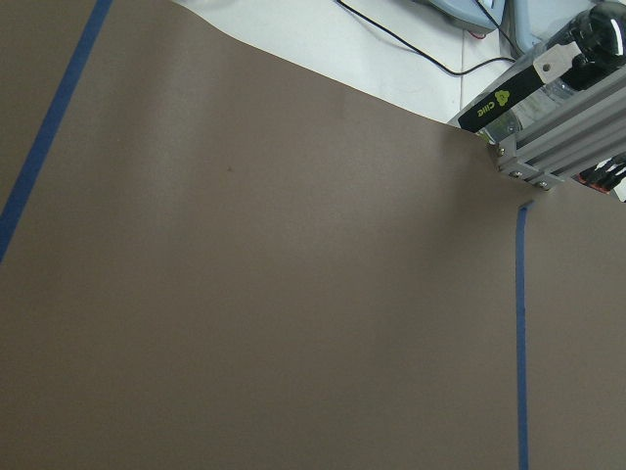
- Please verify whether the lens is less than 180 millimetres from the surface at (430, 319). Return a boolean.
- False
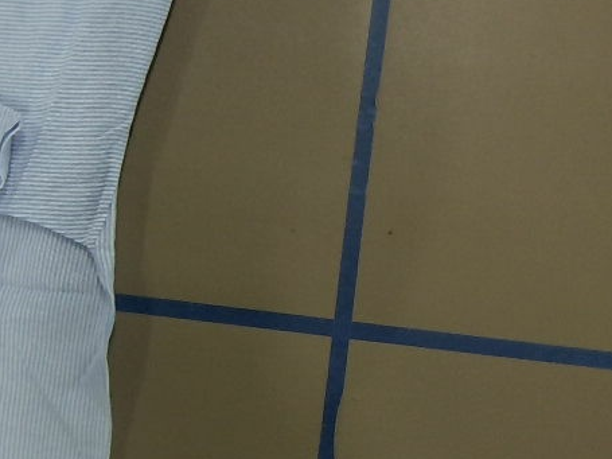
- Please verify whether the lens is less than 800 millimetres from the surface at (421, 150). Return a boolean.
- True
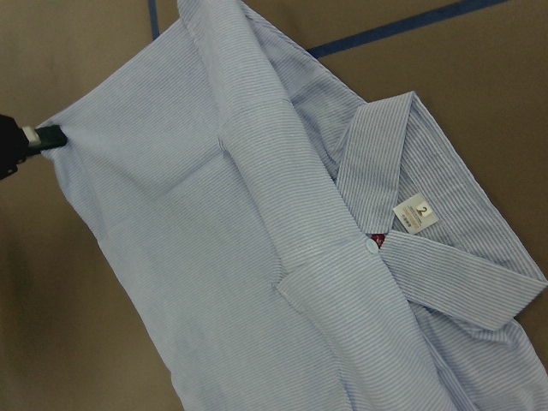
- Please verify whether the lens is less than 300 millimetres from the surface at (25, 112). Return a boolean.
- False
